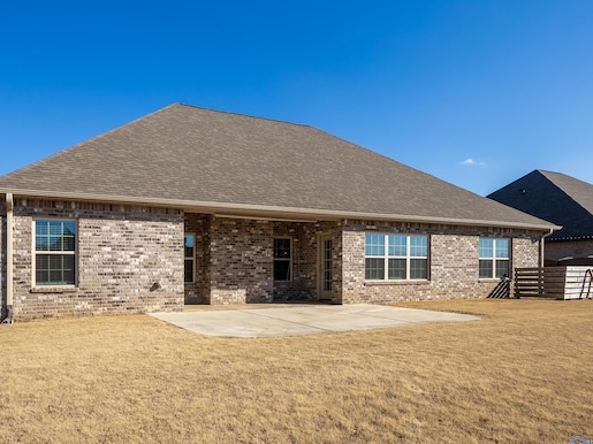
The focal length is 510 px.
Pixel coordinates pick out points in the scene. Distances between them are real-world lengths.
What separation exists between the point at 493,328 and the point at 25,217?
1041 cm

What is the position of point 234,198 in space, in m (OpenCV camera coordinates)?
(-1.71, -0.65, 13.74)

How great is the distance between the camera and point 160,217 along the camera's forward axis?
1283 centimetres

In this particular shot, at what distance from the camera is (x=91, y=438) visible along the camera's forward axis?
4147mm

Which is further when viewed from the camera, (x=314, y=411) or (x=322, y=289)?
(x=322, y=289)

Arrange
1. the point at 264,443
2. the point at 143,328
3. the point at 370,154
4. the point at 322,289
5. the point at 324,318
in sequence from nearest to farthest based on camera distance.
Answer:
the point at 264,443
the point at 143,328
the point at 324,318
the point at 322,289
the point at 370,154

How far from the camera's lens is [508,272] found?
768 inches

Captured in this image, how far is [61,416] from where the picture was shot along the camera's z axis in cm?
463

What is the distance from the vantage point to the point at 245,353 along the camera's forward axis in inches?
296

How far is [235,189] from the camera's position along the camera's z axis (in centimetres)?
1436

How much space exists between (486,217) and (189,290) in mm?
10694

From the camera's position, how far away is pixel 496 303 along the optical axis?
16.9 meters

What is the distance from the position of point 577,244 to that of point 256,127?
1771 cm

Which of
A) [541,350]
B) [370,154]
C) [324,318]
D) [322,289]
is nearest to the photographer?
[541,350]

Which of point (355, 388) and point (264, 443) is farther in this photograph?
point (355, 388)

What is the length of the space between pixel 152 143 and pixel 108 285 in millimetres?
5165

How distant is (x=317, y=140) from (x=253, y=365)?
15106 mm

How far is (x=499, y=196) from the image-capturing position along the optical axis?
32691 mm

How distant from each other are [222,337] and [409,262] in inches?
381

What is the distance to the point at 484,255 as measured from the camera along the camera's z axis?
18.9 m

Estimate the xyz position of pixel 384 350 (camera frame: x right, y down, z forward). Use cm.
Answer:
(135, 198, 791)

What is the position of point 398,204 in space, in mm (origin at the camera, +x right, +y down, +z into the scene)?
(3399, -599, 17012)
